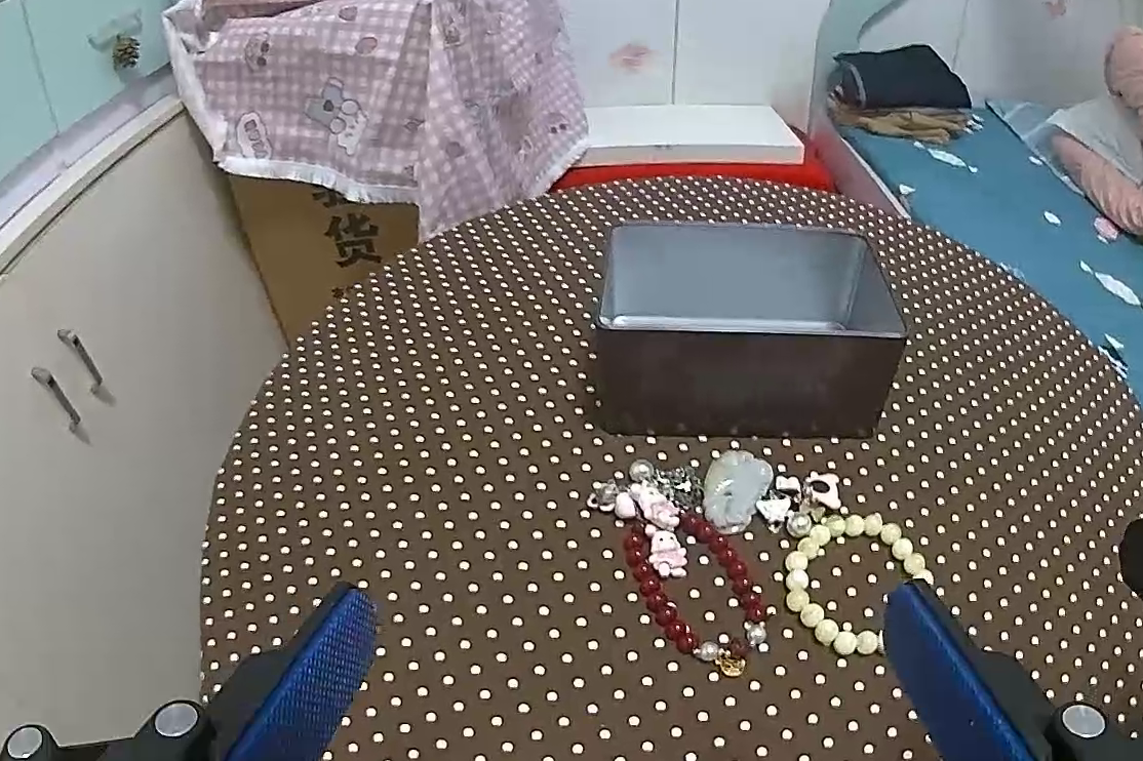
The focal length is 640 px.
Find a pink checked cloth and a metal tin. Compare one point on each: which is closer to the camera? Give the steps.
Pink checked cloth: at (418, 77), depth ≈ 78.1 cm
Metal tin: at (725, 359), depth ≈ 28.4 cm
Comparison: 28.4 < 78.1
Answer: metal tin
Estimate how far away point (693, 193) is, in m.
0.511
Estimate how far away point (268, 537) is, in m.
0.277
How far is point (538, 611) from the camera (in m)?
0.256
